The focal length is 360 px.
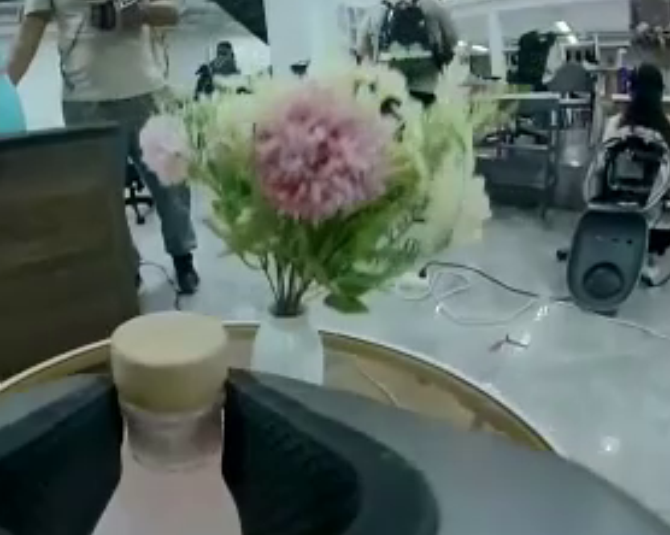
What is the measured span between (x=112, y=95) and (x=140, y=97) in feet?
0.357

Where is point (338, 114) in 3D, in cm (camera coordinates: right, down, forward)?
(0.5, -7.5, 17.8)

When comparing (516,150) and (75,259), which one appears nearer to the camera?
(75,259)

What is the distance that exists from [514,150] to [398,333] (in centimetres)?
206.9

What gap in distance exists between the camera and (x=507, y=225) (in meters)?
2.387

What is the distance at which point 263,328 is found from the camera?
0.303 m

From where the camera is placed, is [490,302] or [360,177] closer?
[360,177]

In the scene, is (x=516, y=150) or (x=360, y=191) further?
(x=516, y=150)

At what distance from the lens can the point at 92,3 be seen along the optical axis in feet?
2.335

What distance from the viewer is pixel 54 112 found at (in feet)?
11.903

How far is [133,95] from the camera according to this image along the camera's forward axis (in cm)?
103.5

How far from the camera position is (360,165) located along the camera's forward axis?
0.183 meters

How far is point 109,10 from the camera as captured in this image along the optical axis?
73.7 centimetres

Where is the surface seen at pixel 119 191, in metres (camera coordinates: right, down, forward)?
(-0.476, -0.163, 0.706)

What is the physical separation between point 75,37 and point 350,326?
4.583ft

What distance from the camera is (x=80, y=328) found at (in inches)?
28.56

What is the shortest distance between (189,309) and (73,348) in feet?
2.089

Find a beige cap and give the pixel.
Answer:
(169, 350)
